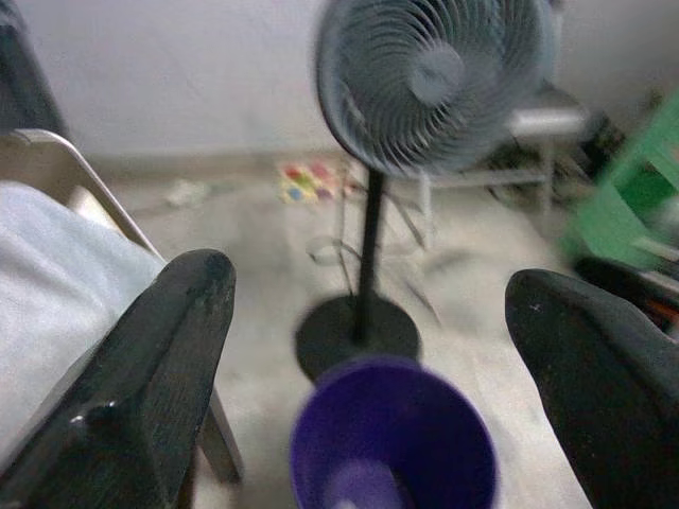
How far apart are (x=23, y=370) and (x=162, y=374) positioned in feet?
0.466

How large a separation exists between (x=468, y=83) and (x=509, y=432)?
698 millimetres

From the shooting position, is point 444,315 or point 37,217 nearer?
point 37,217

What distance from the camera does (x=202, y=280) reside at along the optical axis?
8.3cm

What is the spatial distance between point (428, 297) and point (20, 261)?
97.8cm

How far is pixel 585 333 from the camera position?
7.4 centimetres

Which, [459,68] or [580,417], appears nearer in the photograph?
[580,417]

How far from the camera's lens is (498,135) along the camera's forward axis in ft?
1.718

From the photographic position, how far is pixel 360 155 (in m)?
0.510

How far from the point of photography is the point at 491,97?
1.631ft

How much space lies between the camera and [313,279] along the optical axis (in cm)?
110.6

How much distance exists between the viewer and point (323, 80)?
1.505 ft

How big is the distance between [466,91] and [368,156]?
5.15 inches

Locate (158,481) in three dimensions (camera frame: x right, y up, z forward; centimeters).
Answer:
(-2.8, -3.4, 6.6)

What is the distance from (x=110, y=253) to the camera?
0.785ft

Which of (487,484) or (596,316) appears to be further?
(487,484)

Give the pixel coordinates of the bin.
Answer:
(393,440)

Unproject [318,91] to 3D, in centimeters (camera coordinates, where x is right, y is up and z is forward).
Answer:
(-2.8, 18.4, 47.9)
